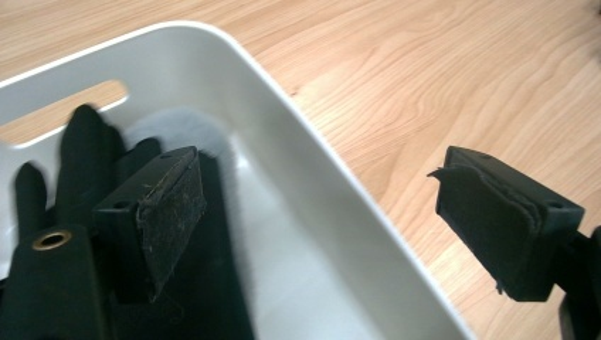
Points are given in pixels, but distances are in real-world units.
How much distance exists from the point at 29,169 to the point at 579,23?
0.56 metres

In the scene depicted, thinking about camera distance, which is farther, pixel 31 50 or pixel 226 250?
pixel 31 50

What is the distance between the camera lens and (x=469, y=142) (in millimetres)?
276

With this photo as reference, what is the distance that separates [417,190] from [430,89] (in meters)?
0.11

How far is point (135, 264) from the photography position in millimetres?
67

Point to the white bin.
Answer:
[298, 133]

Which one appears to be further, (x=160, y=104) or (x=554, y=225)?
(x=160, y=104)

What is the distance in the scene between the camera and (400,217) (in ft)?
0.79

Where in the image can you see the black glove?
(77, 163)

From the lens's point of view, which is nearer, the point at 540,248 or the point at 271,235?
the point at 540,248

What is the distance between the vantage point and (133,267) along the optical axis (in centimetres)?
6.8

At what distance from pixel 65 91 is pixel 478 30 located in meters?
0.39

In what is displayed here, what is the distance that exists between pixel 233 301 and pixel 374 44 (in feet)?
0.88

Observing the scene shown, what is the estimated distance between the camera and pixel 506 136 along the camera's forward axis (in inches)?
11.15

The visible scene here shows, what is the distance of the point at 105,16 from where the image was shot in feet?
0.94

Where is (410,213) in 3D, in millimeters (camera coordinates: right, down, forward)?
(88, 35, 244)

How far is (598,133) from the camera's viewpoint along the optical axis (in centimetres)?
29.8

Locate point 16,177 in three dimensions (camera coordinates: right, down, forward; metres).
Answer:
(-0.174, 0.005, 0.188)

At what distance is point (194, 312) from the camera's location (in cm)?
18.4
